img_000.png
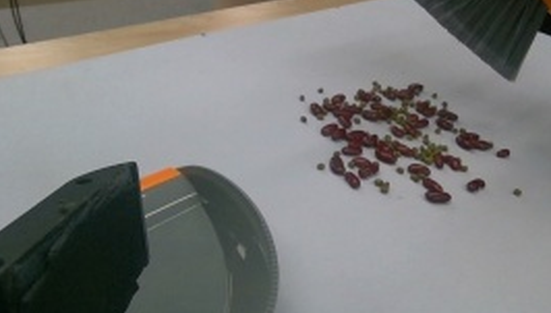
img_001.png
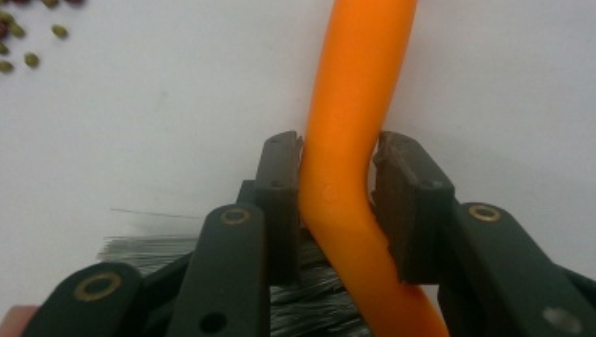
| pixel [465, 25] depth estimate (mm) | 126 |
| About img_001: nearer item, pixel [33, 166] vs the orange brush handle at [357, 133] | orange brush handle at [357, 133] |
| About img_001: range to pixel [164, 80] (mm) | 131 |
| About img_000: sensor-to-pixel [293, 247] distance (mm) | 244 |
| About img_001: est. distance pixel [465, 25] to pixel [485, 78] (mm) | 23 |
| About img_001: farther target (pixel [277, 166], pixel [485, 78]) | pixel [485, 78] |
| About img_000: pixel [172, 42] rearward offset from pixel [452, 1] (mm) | 124 |
